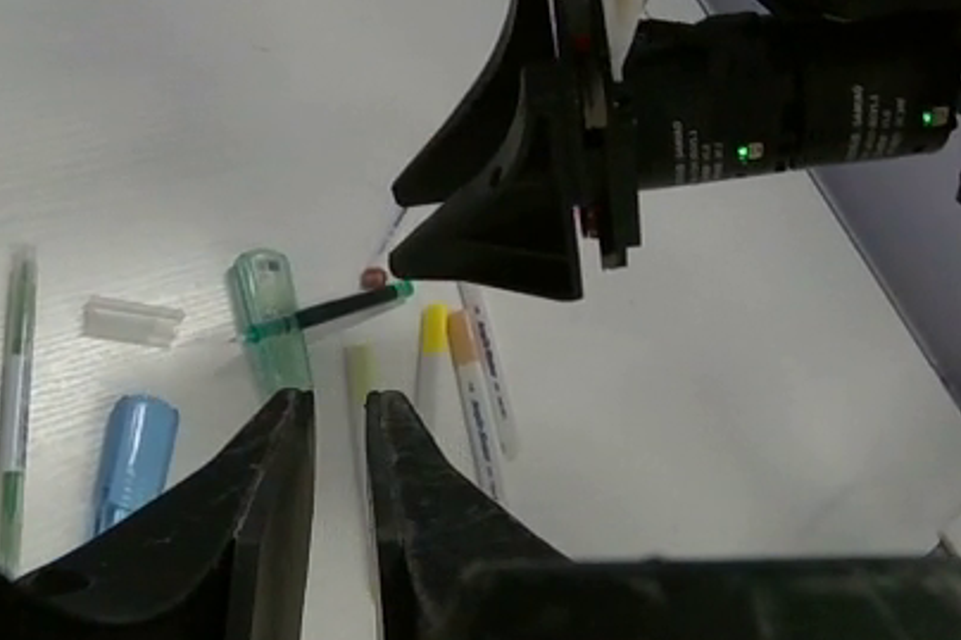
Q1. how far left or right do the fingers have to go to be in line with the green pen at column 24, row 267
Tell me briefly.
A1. For the green pen at column 24, row 267: 14.2 centimetres left.

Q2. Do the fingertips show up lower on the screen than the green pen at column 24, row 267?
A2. Yes.

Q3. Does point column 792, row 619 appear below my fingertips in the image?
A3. Yes.

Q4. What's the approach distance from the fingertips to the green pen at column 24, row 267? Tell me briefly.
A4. About 18.0 centimetres.

